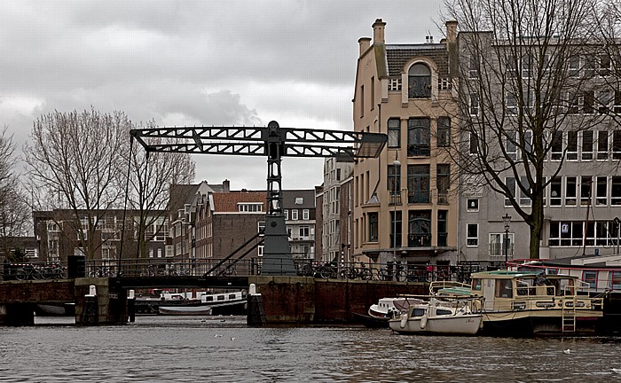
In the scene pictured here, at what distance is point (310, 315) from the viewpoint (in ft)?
165

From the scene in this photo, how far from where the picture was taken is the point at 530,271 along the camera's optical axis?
41.9 metres

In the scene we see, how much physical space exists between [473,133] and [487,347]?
43.3ft

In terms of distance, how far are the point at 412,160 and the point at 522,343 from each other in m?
32.4

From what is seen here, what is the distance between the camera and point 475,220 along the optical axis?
221 ft

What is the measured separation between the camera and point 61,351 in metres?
33.9

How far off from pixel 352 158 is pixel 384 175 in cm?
1487

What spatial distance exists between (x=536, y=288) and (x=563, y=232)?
89.5 ft

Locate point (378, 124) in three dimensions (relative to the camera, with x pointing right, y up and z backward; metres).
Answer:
(4.00, 3.95, -67.81)

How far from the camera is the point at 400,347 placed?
34.2 meters

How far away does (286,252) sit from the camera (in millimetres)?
50938

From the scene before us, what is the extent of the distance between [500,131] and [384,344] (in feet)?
41.0

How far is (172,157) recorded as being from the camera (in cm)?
7175

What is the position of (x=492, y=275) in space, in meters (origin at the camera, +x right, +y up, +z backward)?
(6.34, -2.92, -40.03)

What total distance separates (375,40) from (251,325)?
25877mm

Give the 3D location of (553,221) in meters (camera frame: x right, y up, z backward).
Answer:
(13.96, -1.71, -66.19)

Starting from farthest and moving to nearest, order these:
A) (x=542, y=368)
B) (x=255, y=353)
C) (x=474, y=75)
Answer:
1. (x=474, y=75)
2. (x=255, y=353)
3. (x=542, y=368)

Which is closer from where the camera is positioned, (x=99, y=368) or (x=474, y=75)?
(x=99, y=368)

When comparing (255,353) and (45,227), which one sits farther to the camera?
(45,227)

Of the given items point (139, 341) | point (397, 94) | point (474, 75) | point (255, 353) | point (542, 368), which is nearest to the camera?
point (542, 368)

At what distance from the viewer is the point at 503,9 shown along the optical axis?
45688 millimetres

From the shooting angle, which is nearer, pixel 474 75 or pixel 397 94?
pixel 474 75

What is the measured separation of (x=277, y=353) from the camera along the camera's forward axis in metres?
32.2
